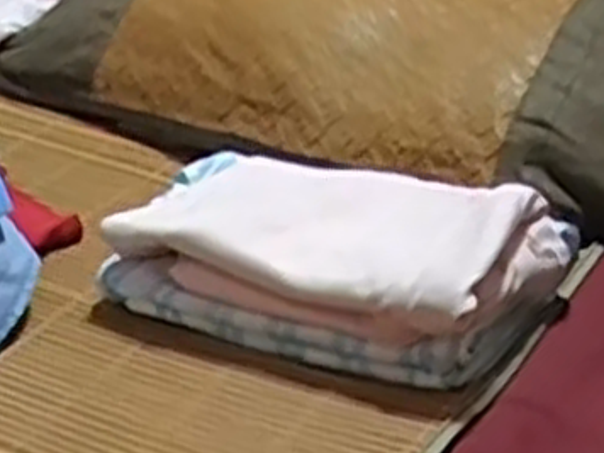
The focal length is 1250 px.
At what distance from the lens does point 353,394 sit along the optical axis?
722mm

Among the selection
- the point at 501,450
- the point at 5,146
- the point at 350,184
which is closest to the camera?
the point at 501,450

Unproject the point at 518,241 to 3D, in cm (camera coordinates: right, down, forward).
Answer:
(13.3, 0.9, 76.1)

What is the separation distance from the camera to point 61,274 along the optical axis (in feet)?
2.86

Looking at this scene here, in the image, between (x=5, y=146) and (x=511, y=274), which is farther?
(x=5, y=146)

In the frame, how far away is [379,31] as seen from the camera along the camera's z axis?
3.192ft

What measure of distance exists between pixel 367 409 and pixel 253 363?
8.9 centimetres

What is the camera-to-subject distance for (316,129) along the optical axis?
943 mm

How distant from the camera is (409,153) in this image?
35.10 inches

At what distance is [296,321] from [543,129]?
0.771ft

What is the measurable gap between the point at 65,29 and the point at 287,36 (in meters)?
0.24

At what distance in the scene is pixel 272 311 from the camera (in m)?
0.76

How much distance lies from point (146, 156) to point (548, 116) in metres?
0.33

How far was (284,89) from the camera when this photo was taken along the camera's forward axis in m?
0.97

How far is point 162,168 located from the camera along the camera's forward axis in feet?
3.23

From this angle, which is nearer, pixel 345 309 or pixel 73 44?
pixel 345 309

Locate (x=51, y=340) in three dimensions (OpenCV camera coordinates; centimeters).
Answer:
(-16.0, 7.3, 80.6)

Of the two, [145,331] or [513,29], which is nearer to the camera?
[145,331]

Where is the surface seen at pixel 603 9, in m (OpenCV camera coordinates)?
(0.224, -0.162, 0.915)

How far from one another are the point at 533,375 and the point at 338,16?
15.22 inches

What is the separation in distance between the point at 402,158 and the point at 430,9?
167 millimetres

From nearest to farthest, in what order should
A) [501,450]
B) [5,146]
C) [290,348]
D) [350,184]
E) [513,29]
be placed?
1. [501,450]
2. [290,348]
3. [350,184]
4. [513,29]
5. [5,146]

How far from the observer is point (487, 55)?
925 mm
